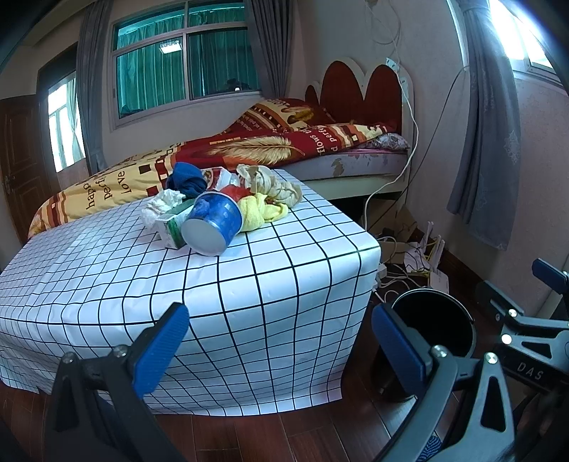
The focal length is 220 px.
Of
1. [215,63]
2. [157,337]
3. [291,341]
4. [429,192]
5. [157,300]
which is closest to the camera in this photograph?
[157,337]

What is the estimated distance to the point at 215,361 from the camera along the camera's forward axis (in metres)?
0.30

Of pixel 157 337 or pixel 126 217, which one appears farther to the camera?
pixel 126 217

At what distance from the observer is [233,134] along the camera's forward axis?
1.08 metres

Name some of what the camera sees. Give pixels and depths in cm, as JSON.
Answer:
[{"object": "green-white carton", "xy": [171, 227], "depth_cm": 30.7}, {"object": "yellow rag", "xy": [261, 210], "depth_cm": 34.3}, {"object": "checked table", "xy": [107, 277], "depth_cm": 27.1}, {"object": "dark blue cloth", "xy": [187, 180], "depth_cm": 35.2}, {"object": "tipped blue paper cup", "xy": [213, 222], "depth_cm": 26.2}, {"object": "black bucket", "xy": [436, 323], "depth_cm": 44.5}]

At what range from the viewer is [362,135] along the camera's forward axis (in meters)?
0.81

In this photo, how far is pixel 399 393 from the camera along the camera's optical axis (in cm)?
38.5

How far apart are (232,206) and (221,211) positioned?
0.85 inches

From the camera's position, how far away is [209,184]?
40.9 centimetres

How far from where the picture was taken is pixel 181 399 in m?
0.36

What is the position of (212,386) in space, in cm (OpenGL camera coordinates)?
(-12.8, -28.4, -34.9)

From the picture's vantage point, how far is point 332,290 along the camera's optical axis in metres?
0.28

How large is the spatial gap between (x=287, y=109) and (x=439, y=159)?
1.12m

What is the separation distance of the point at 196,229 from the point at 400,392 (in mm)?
581

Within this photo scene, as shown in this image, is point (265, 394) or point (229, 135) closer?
point (265, 394)

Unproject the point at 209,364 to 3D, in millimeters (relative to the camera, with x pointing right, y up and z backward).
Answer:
(-109, -195, -297)

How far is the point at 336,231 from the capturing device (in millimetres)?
319

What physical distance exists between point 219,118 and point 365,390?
228.7cm
